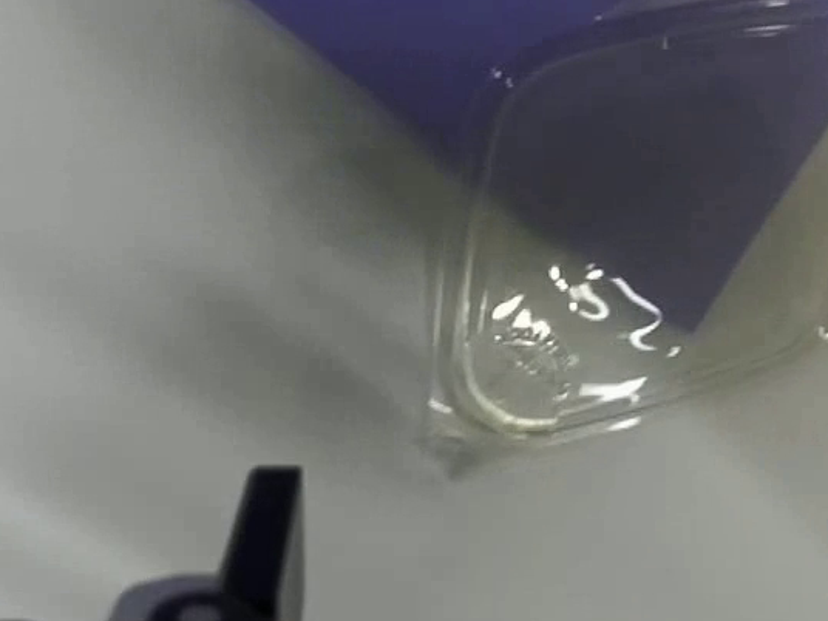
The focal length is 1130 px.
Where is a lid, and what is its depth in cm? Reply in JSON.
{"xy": [699, 133], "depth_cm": 36.0}
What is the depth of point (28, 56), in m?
0.27
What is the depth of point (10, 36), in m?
0.27
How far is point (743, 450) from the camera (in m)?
0.42
